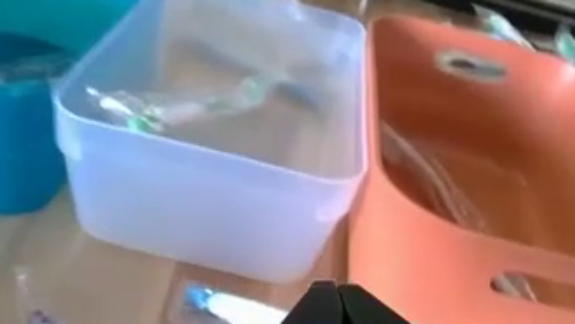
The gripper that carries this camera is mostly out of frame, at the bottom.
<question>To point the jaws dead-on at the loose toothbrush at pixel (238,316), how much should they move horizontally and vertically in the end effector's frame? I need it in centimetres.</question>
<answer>3.0 to the left, then 6.3 down</answer>
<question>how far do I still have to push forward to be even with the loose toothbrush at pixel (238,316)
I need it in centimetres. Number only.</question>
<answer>11.4</answer>
